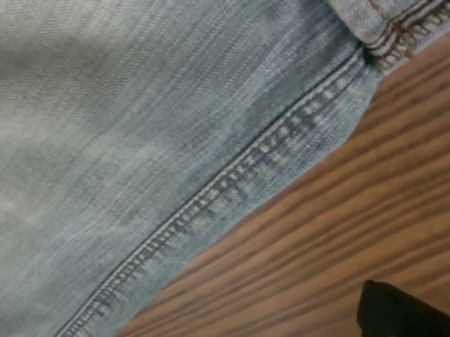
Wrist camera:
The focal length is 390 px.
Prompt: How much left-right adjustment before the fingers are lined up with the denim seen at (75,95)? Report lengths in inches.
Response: My estimate is 1.3 in to the left.

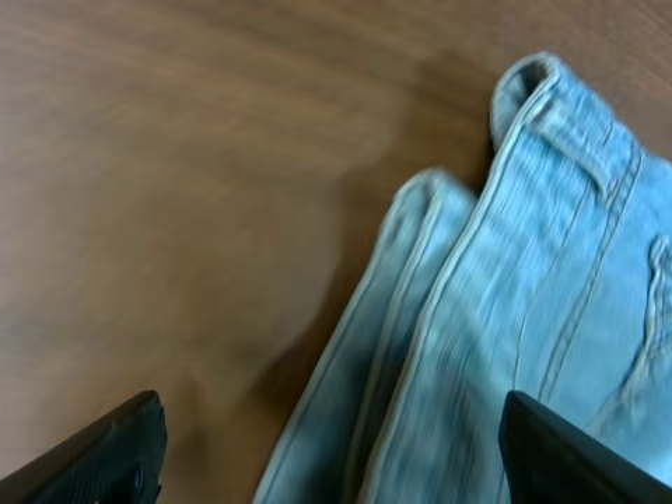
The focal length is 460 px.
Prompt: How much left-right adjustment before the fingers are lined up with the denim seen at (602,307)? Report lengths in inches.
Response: My estimate is 4.8 in to the right.

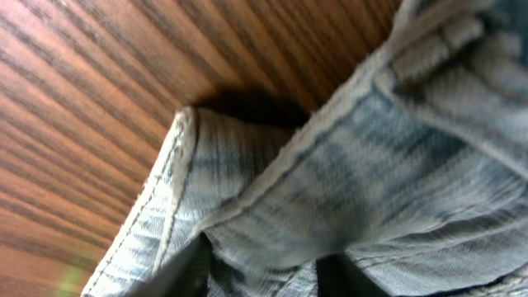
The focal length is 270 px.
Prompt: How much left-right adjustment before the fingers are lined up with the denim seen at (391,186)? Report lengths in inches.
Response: My estimate is 1.4 in to the right.

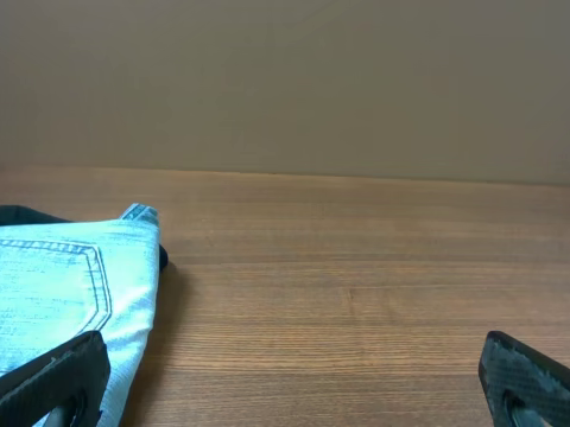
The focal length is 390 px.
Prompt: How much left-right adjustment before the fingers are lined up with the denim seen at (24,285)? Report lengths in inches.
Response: My estimate is 7.8 in to the left.

